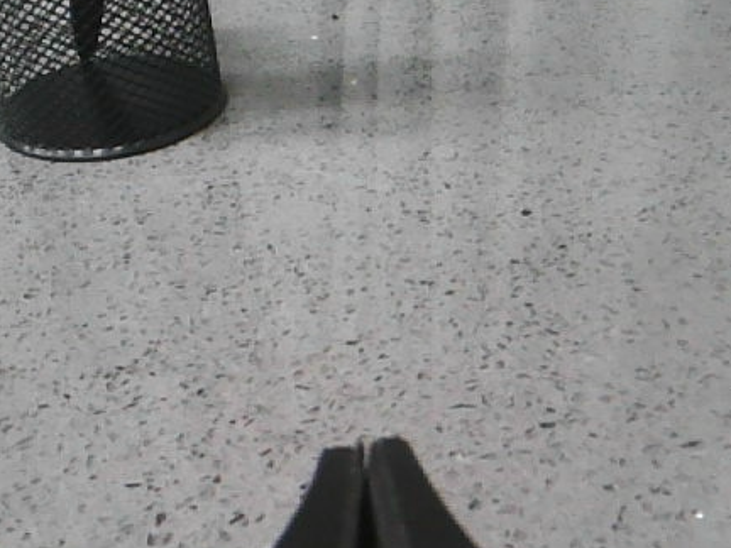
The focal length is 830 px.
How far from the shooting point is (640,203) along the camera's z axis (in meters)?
0.237

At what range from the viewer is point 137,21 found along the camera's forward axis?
0.270 meters

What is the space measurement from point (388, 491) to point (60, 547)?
0.285 ft

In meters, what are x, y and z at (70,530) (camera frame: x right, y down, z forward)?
(-0.056, 0.048, 0.158)

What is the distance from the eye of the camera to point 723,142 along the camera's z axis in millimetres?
262

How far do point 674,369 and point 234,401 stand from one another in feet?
0.319

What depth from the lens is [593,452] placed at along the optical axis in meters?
0.166

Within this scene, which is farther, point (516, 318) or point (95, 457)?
point (516, 318)

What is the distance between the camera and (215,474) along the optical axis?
0.166m

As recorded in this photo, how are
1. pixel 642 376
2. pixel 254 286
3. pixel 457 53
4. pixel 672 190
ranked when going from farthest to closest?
pixel 457 53 > pixel 672 190 > pixel 254 286 > pixel 642 376

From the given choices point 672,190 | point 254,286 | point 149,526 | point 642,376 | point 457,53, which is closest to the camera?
point 149,526

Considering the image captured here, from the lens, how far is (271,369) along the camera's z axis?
0.623 ft

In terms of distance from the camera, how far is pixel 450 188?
0.249 meters

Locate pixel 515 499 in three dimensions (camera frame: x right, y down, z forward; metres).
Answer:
(0.028, 0.043, 0.157)

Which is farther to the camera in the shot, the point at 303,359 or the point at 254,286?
the point at 254,286

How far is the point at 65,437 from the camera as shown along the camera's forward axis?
17.7cm

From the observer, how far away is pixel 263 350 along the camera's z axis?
19.5 cm

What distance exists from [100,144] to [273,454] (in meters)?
0.147

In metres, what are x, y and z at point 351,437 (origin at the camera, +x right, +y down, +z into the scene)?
(-0.003, 0.034, 0.172)

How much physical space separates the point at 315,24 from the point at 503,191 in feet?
0.518

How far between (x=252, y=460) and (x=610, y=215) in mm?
125

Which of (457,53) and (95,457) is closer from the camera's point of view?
(95,457)

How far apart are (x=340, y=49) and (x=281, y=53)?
0.079 feet
